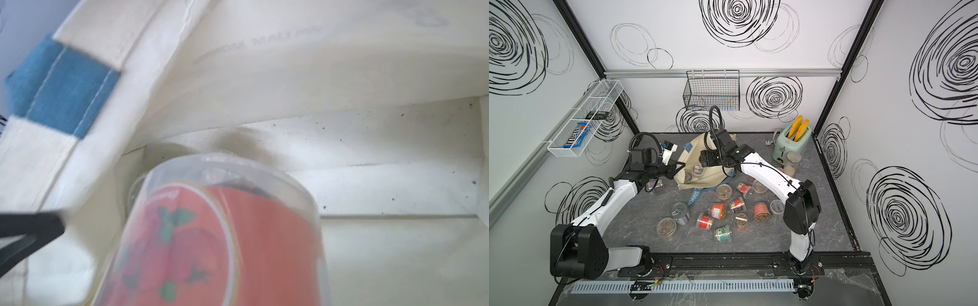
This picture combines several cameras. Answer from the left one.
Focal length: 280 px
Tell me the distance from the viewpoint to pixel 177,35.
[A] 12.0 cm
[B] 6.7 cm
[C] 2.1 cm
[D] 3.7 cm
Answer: [A] 12.0 cm
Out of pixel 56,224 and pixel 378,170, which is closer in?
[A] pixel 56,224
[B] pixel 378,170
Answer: [A] pixel 56,224
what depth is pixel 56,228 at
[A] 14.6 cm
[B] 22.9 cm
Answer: [A] 14.6 cm
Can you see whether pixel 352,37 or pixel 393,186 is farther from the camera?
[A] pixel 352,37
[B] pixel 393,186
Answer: [B] pixel 393,186
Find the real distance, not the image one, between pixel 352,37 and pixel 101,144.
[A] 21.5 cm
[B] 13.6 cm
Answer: [B] 13.6 cm
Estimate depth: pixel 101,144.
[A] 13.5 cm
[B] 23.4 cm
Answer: [A] 13.5 cm
